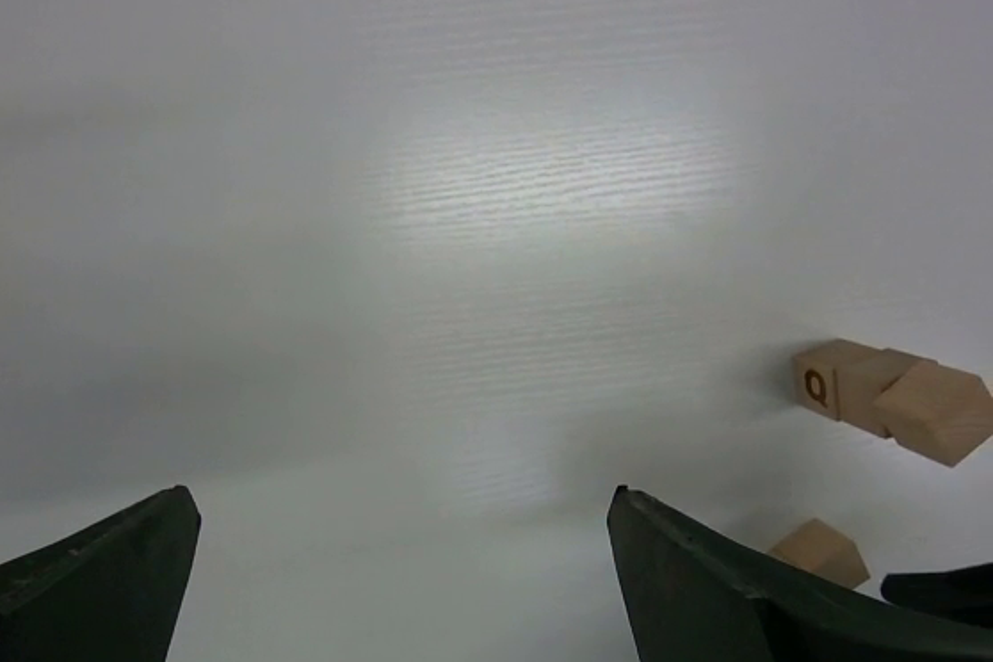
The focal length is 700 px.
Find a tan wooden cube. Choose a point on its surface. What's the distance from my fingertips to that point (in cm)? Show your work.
Where the fingertips would meet: pixel (398, 504), depth ~ 14.9 cm
Tan wooden cube: pixel (817, 367), depth ~ 35.2 cm
Ahead = object depth - fingertip depth = 35.2 - 14.9 = 20.3 cm
Right of the fingertips ~ 20.4 cm
Down from the fingertips ~ -4.4 cm
Straight-line distance = sqrt(ahead**2 + right**2 + down**2) = sqrt(20.3**2 + 20.4**2 + (-4.4)**2) = 29.1 cm
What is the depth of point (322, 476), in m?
0.337
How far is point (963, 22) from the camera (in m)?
0.326
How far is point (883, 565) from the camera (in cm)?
42.3
